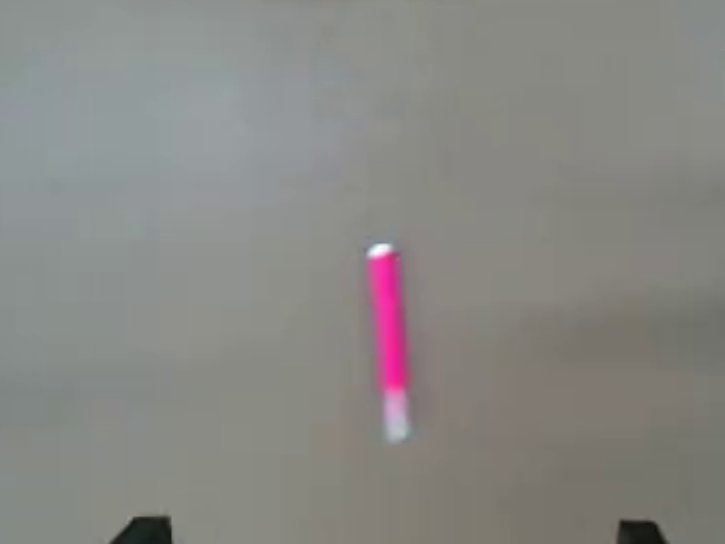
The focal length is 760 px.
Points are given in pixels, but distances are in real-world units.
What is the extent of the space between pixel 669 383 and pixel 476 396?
0.131m

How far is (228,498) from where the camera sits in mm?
551

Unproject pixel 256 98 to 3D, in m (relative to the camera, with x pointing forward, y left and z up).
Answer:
(0.502, 0.068, 0.112)

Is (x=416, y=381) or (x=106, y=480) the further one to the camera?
(x=106, y=480)

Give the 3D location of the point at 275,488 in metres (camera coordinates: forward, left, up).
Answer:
(0.545, 0.061, -0.155)

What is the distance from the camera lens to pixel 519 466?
0.516m

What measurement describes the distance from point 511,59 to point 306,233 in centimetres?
17.4

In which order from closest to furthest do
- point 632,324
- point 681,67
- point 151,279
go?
point 681,67, point 632,324, point 151,279

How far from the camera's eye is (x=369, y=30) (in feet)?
1.589

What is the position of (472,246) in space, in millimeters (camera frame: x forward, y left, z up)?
(496, -73, 17)

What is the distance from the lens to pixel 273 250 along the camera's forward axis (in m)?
0.517

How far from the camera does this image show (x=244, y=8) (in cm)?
49.4

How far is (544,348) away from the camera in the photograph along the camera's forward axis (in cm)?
50.0

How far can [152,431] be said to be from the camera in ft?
1.809

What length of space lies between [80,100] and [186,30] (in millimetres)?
85

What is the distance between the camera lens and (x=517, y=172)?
48.5 cm

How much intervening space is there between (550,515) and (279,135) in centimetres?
32.1

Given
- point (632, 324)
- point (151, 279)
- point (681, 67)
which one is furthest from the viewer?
point (151, 279)

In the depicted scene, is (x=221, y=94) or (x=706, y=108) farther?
(x=221, y=94)

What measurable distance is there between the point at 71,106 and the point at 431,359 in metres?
0.292

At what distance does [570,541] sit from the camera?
0.520 metres

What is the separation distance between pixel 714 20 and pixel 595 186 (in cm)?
12.5
